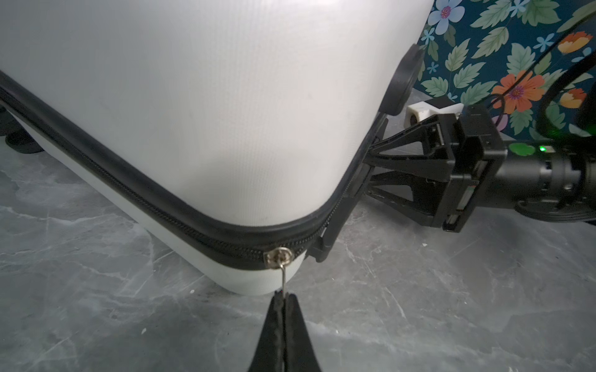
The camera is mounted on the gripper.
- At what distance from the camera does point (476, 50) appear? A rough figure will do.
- 21 inches
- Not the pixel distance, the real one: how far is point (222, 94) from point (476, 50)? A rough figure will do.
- 30 inches
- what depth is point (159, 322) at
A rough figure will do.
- 7 inches
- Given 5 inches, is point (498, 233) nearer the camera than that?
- no
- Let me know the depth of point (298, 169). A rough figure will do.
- 3 inches
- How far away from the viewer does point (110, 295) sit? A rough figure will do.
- 7 inches
